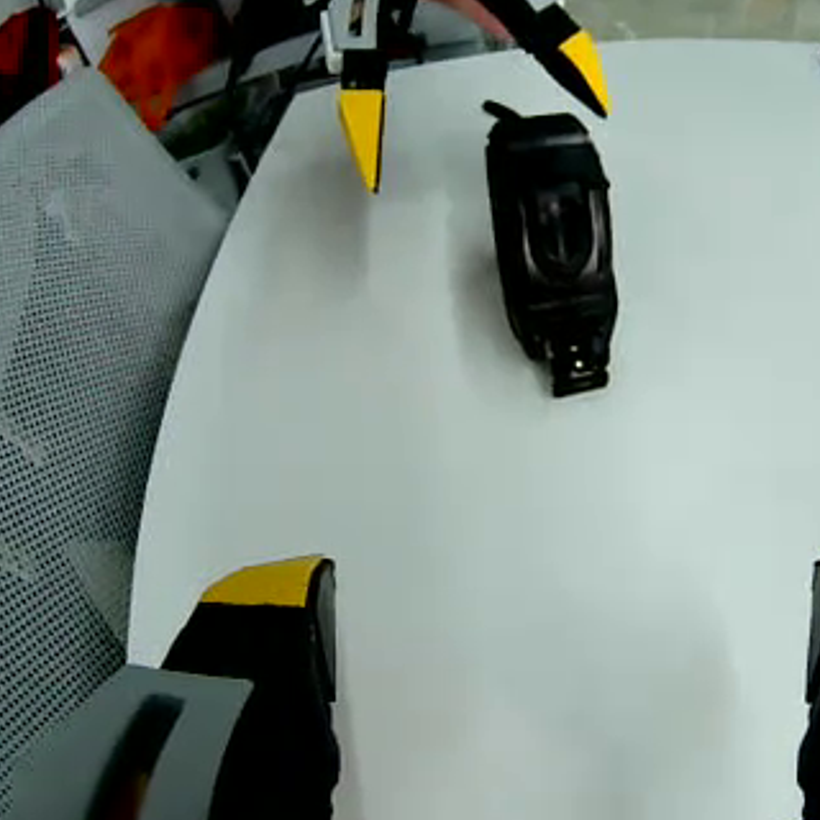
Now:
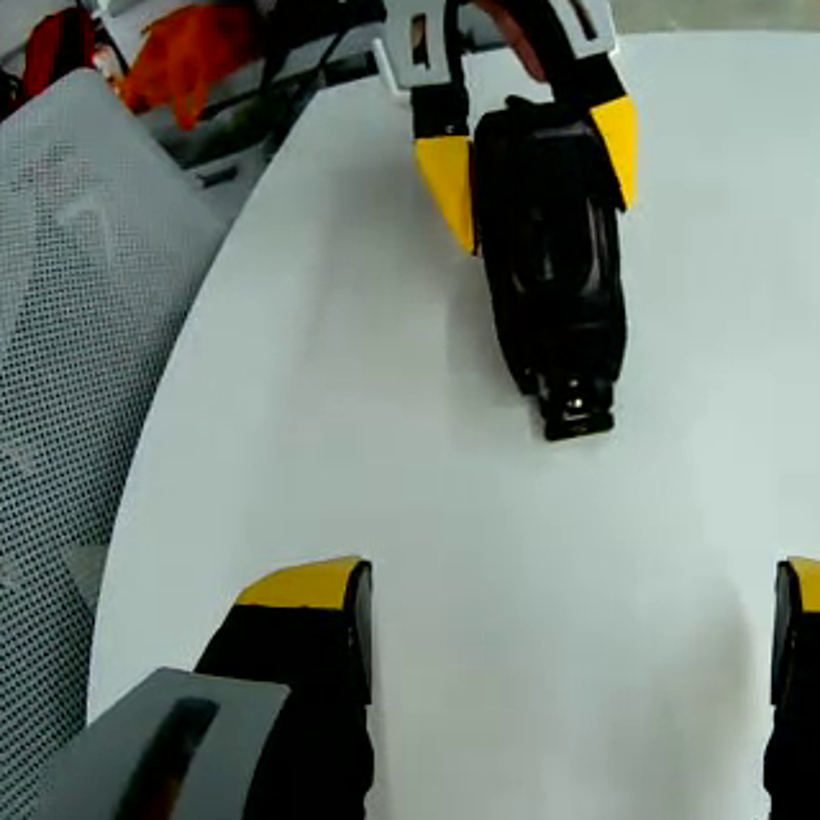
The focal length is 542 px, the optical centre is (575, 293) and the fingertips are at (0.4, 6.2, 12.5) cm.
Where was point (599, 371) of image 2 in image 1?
[596, 335]
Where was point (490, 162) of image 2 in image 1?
[501, 162]
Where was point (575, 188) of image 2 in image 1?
[577, 186]
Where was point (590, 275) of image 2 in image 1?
[590, 258]
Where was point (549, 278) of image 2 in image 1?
[563, 258]
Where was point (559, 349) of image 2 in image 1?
[561, 316]
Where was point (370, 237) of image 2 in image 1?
[369, 228]
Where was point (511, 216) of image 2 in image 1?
[521, 208]
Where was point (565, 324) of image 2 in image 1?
[567, 297]
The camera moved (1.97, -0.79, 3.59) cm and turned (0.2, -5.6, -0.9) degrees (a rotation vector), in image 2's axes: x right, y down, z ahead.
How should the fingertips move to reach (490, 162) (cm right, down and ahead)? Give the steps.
Match in image 1: (501, 162)
Lens distortion: small
Without the rotation = (501, 162) rotated by (-0.2, 5.6, 0.9) degrees = (556, 164)
Shift in x = 556 - 490 = 66 px
Pixels from centre = 556 - 575 = -19 px
Depth = (focal length × move right - pixels from centre × move ahead) / shift = (542 × 1.97 - (-19) × 3.59) / 66 = (1067.74 - (-68.21)) / 66 = 1135.95 / 66 = 17.2 cm
Right of the camera = (x - centre x) × depth / focal length = (490 - 575) × 17.2 / 542 = -2.7 cm
Down from the camera = (y - centre y) × depth / focal length = (162 - 293) × 17.2 / 542 = -4.2 cm
Offset = (right, down, depth) - fingertips = (-2.7, -4.2, 17.2) - (0.4, 6.2, 12.5) = (-3.1, -10.4, 4.7) cm
Between the fingers? no
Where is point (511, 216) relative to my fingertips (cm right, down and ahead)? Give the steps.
Match in image 1: (521, 208)
Lens distortion: small
Without the rotation = (521, 208) rotated by (-0.2, 5.6, 0.9) degrees = (575, 210)
Shift in x = 575 - 511 = 64 px
Pixels from centre = 575 - 575 = 0 px
Depth = (focal length × move right - pixels from centre × move ahead) / shift = (542 × 1.97 - 0 × 3.59) / 64 = (1067.74 - 0) / 64 = 1067.74 / 64 = 16.7 cm
Right of the camera = (x - centre x) × depth / focal length = (511 - 575) × 16.7 / 542 = -2.0 cm
Down from the camera = (y - centre y) × depth / focal length = (216 - 293) × 16.7 / 542 = -2.4 cm
Offset = (right, down, depth) - fingertips = (-2.0, -2.4, 16.7) - (0.4, 6.2, 12.5) = (-2.4, -8.6, 4.2) cm
Between the fingers? no
